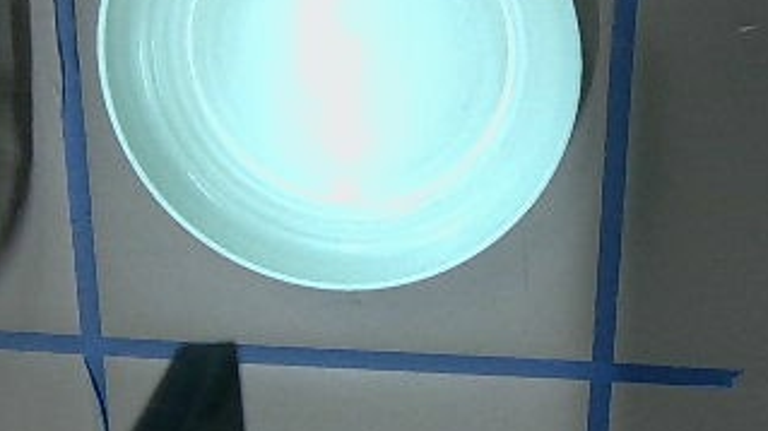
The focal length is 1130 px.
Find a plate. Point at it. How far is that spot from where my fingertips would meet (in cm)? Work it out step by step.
Where the fingertips would meet: at (577, 368), depth ≈ 15.9 cm
Plate: at (340, 56), depth ≈ 47.4 cm
Ahead = object depth - fingertip depth = 47.4 - 15.9 = 31.5 cm
Right of the fingertips ≈ -7.7 cm
Down from the fingertips ≈ -5.5 cm
Straight-line distance = √(ahead² + right² + down²) = √(31.5² + (-7.7)² + (-5.5)²) = 32.9 cm
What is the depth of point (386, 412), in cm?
52.8
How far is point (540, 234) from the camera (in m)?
0.498
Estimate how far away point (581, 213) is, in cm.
49.4
